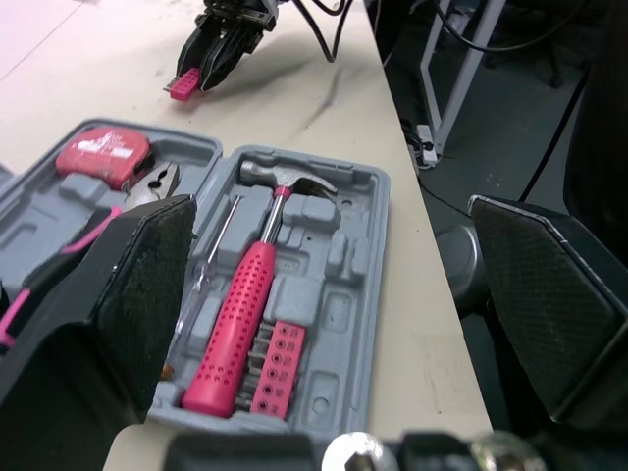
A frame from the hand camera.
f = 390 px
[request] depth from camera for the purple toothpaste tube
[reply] I don't see a purple toothpaste tube.
